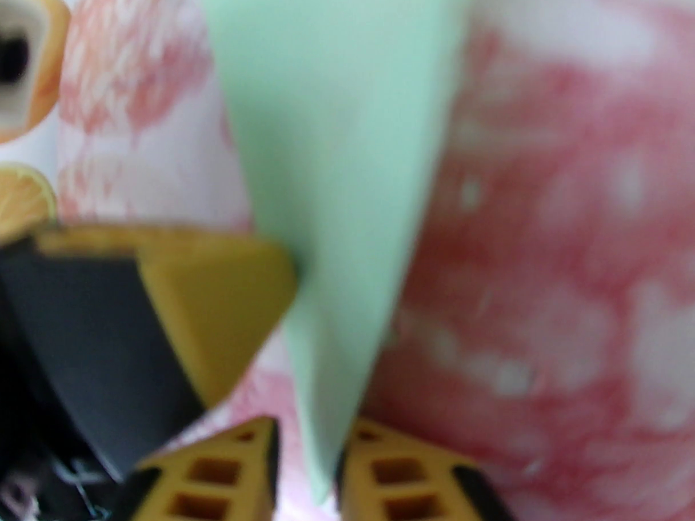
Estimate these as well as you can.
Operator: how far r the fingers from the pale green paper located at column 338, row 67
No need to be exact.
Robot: 9cm.
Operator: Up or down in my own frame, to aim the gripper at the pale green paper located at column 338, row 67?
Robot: Up.
